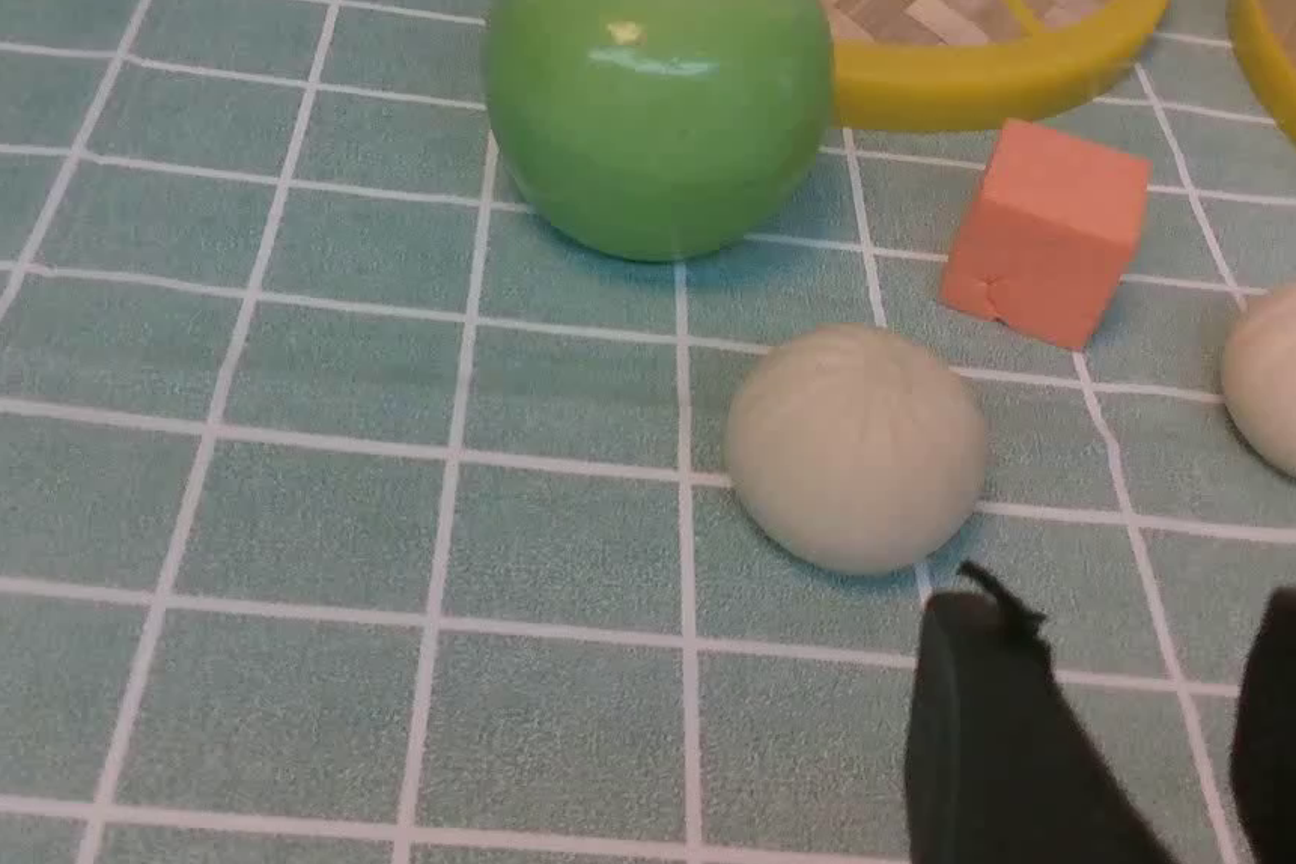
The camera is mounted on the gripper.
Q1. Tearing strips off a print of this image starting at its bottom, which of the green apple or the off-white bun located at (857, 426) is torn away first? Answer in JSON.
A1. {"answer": "the off-white bun"}

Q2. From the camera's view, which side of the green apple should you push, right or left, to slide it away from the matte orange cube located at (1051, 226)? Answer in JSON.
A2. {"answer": "right"}

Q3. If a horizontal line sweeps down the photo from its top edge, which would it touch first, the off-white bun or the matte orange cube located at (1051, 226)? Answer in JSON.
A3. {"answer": "the matte orange cube"}

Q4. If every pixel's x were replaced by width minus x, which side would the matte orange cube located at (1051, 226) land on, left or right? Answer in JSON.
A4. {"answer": "left"}

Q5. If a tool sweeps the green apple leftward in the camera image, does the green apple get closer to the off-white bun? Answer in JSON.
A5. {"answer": "no"}

